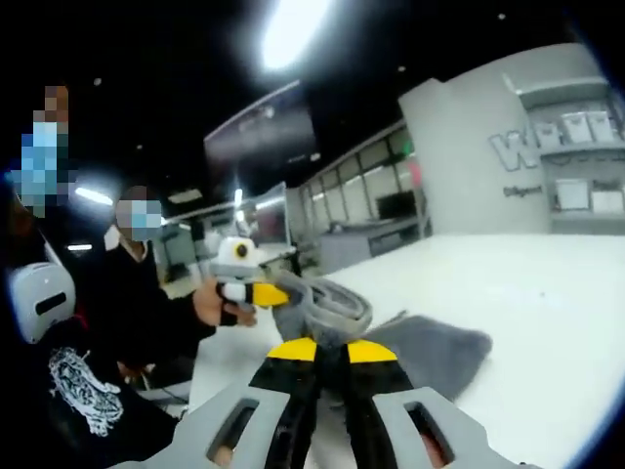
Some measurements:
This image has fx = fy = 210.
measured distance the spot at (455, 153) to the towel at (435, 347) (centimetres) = 271.7
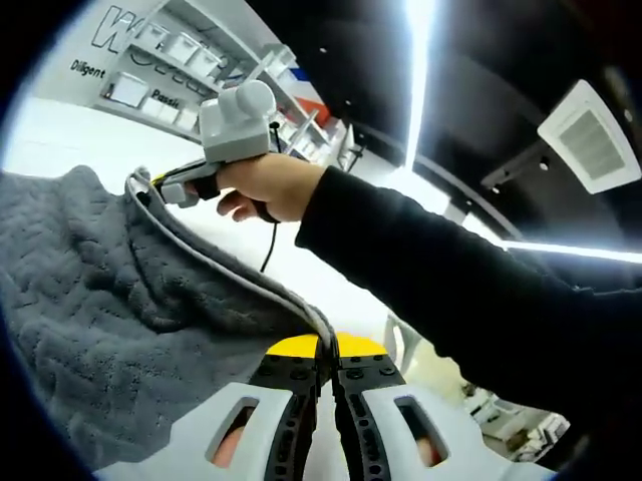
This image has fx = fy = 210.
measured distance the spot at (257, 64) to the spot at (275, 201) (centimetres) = 263.7
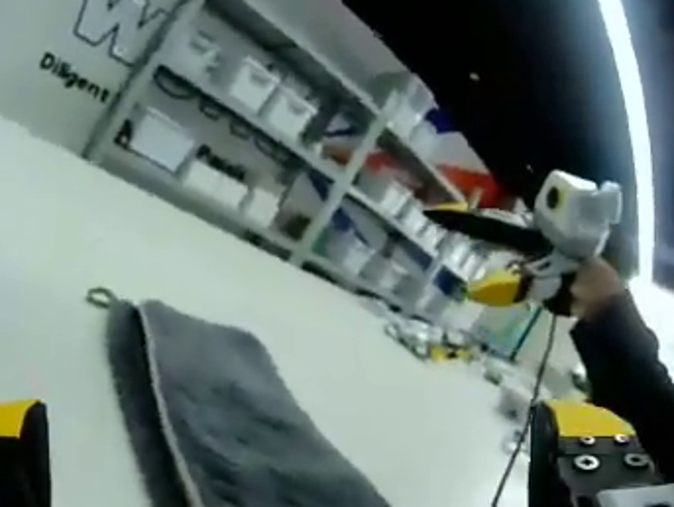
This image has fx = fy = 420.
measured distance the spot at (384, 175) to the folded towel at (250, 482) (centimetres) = 321.0
